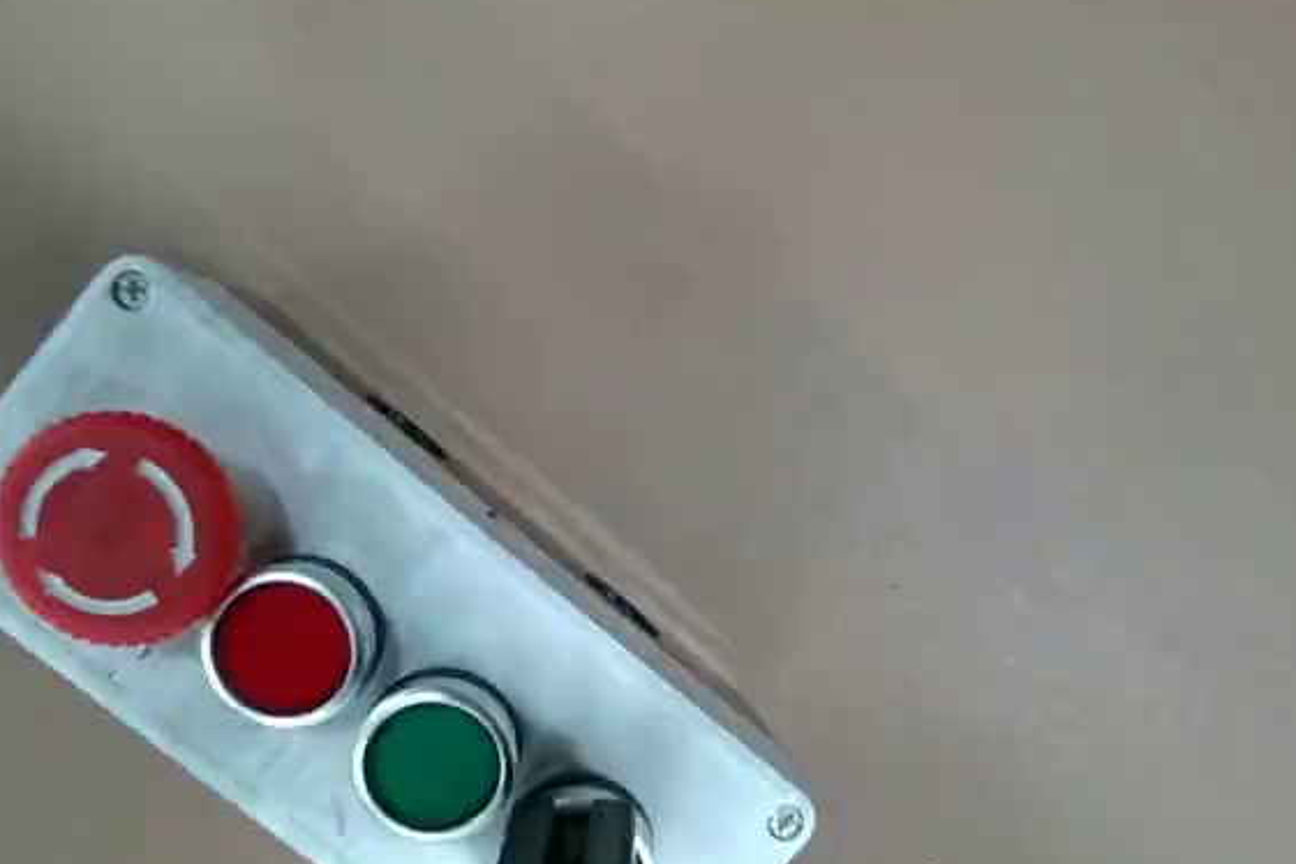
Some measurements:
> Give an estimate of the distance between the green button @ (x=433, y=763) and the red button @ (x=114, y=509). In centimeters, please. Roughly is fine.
7 cm
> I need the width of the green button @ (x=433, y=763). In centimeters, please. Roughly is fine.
2 cm
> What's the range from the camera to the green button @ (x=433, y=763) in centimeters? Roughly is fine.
16 cm
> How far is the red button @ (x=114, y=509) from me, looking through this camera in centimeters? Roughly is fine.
14 cm
